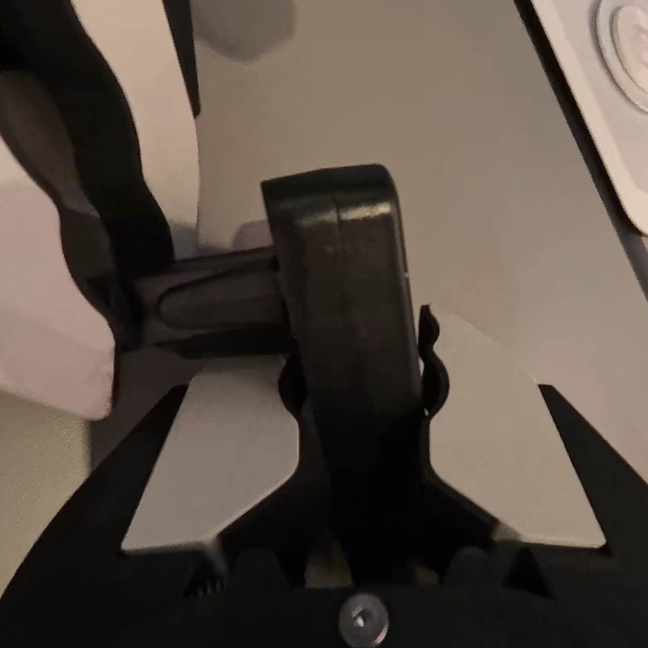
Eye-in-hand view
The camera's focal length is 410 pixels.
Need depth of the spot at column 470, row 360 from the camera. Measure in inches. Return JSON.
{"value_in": 4}

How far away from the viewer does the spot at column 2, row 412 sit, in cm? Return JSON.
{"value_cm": 12}

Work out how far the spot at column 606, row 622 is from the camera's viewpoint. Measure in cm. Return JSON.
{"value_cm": 5}

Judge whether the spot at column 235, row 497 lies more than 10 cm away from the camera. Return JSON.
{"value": false}

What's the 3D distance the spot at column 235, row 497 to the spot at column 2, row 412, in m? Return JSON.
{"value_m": 0.08}

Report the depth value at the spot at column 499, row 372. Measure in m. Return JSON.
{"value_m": 0.09}

